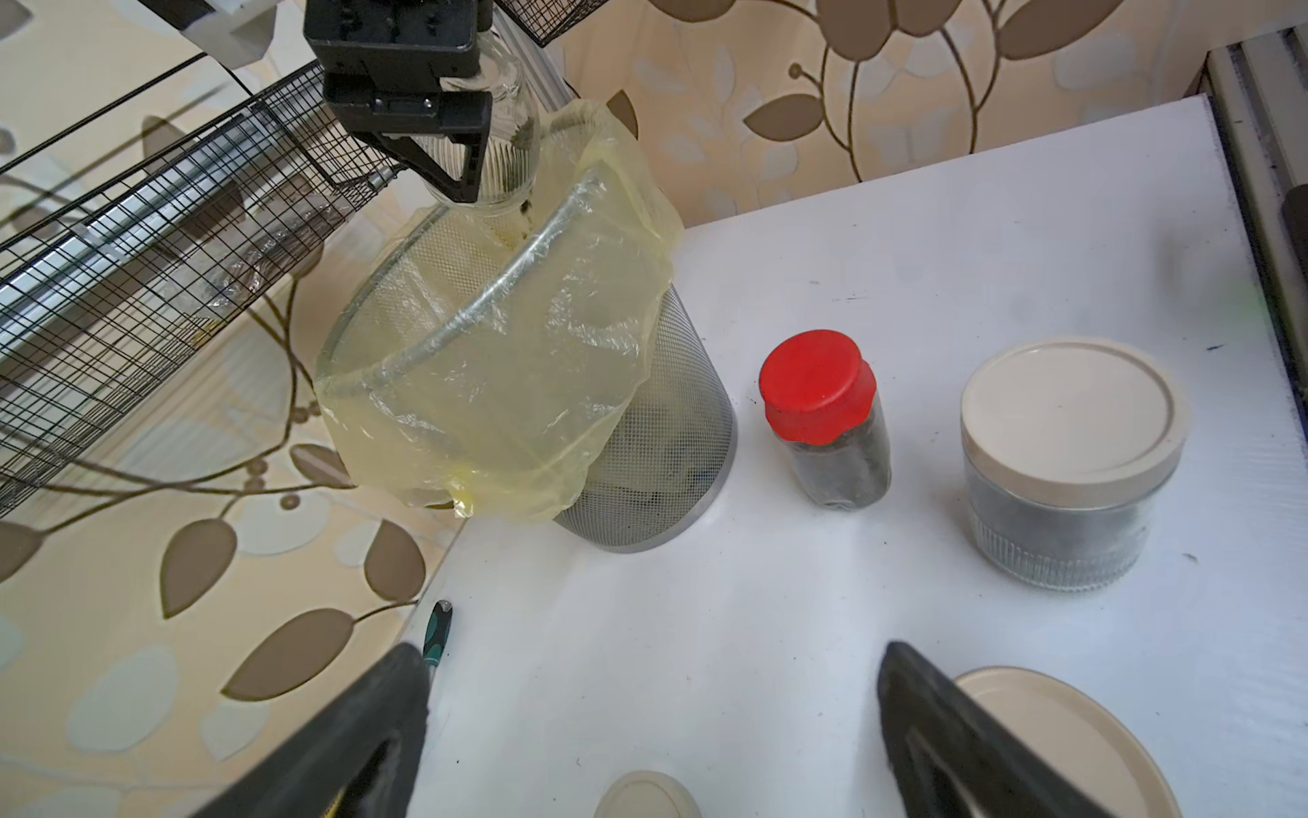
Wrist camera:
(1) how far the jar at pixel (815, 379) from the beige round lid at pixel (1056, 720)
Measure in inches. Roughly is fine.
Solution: About 8 inches.
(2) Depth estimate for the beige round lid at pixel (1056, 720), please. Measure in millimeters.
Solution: Looks like 216 millimeters.
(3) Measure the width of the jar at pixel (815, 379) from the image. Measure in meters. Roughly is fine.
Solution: 0.07 meters
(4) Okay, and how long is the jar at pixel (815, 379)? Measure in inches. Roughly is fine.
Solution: Roughly 5 inches at its longest.
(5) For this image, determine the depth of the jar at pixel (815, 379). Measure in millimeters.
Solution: I'd estimate 282 millimeters.
